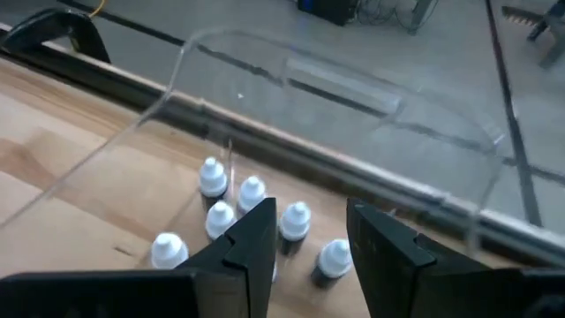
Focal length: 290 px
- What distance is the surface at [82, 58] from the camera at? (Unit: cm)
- 27.7 centimetres
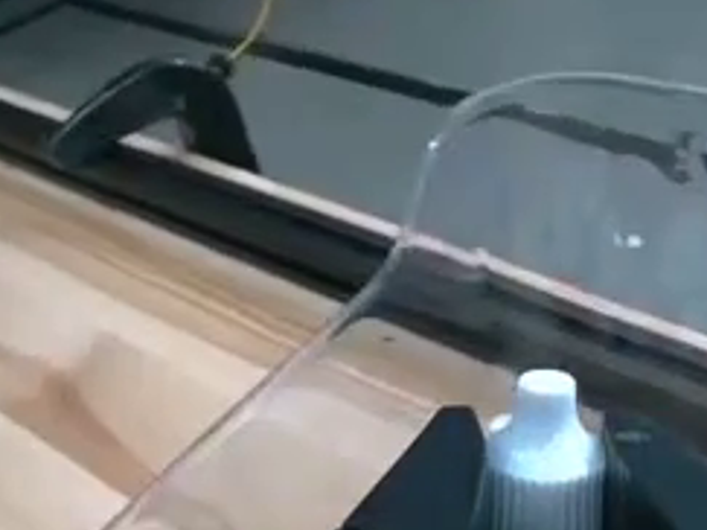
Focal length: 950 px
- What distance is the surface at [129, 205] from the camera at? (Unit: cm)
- 40.2 centimetres
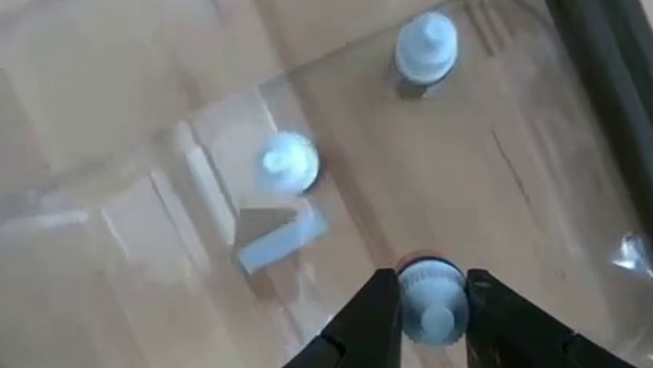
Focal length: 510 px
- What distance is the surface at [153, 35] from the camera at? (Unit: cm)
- 18.6 centimetres
